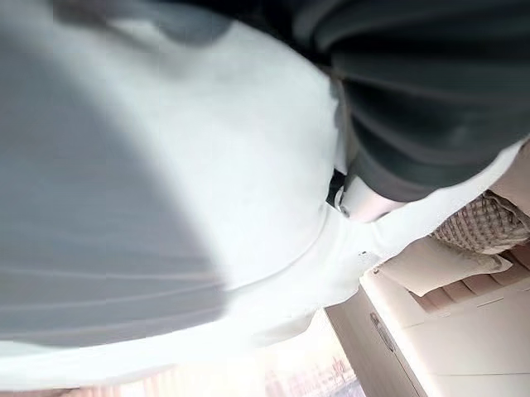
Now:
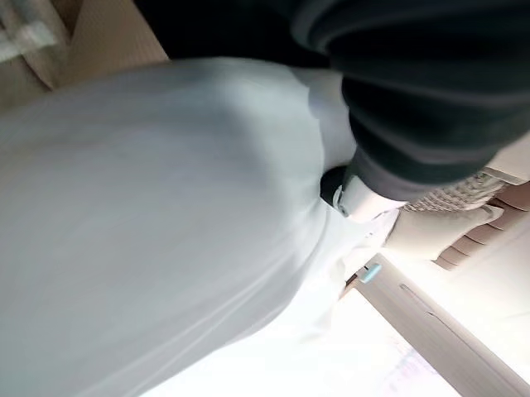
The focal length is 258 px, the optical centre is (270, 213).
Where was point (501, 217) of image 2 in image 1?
[506, 272]
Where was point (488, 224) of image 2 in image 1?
[490, 275]
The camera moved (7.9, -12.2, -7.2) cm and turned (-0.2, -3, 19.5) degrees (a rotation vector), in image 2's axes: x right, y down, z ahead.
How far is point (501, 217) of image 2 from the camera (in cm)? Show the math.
Match in image 1: (506, 272)
Lens distortion: small
With the camera's turn undone = (506, 272) rotated by (0.2, 3, -19.5) degrees = (538, 185)
Disparity in x = 538 - 501 = 37 px
Pixels from centre = 538 - 270 = 268 px
Depth = (focal length * move right - pixels from centre * move ahead) / disparity = (258 * 7.9 - 268 * (-7.2)) / 37 = (2038.2 - (-1929.6)) / 37 = 3967.8 / 37 = 107.2 cm
